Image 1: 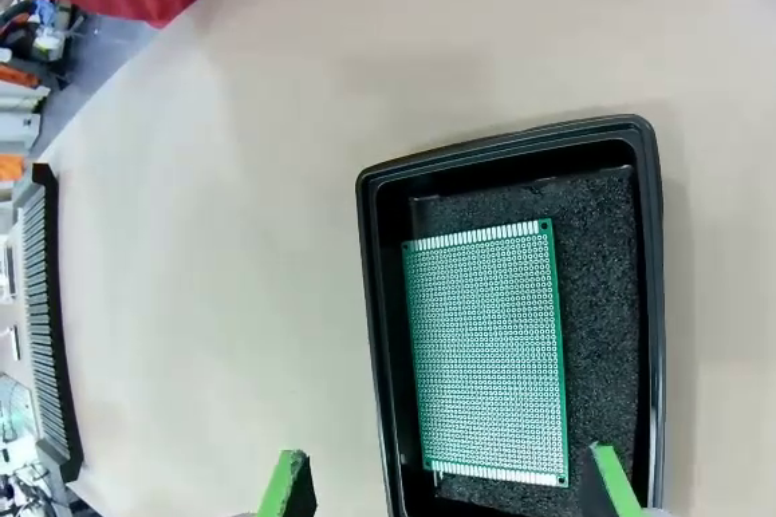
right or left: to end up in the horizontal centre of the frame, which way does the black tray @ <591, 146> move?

left

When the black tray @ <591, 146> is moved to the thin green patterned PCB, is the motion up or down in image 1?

down

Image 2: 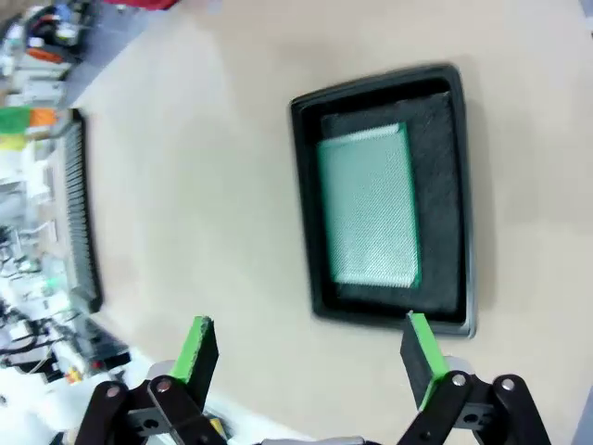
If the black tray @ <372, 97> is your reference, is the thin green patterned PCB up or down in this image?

down

